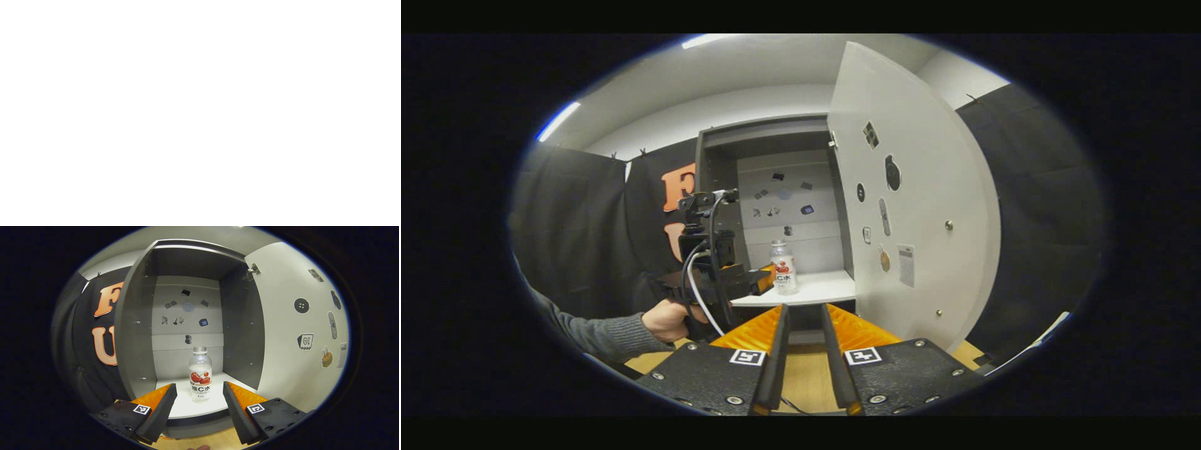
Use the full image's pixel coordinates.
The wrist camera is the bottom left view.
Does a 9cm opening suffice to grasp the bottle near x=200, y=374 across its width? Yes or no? yes
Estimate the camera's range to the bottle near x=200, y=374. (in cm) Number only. 23.9
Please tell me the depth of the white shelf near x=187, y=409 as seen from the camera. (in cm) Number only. 22.0
